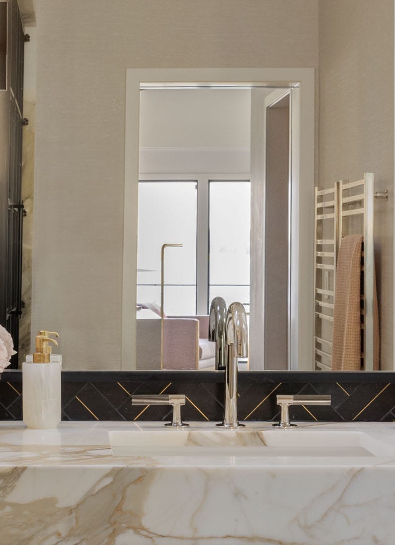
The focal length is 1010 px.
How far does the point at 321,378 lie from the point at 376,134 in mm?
524

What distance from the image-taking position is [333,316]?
2.14 meters

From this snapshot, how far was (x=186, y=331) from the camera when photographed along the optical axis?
2.13 m

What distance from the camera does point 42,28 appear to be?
6.99 ft

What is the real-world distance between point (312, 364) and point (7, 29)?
947 millimetres

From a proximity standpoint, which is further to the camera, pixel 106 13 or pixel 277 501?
pixel 106 13

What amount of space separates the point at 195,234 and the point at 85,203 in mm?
239

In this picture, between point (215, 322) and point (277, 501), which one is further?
point (215, 322)

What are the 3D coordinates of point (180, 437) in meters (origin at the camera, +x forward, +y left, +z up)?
(2.01, 0.03, -0.33)

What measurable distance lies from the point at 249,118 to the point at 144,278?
1.31ft

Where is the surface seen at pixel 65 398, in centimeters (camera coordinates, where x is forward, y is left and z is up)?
(212, 28, -27)

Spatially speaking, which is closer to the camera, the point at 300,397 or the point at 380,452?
the point at 380,452

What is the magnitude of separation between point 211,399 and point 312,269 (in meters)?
0.35

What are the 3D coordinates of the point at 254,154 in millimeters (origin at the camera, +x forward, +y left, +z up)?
(2115, -116, 240)

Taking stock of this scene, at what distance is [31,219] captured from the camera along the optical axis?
2.09 metres

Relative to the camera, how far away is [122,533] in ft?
5.25

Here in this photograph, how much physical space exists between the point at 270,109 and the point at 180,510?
3.00 ft

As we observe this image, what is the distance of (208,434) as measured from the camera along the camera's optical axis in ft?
6.63

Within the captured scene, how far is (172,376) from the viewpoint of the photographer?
2139mm

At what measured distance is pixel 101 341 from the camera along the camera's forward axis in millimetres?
2107

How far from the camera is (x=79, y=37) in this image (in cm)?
213
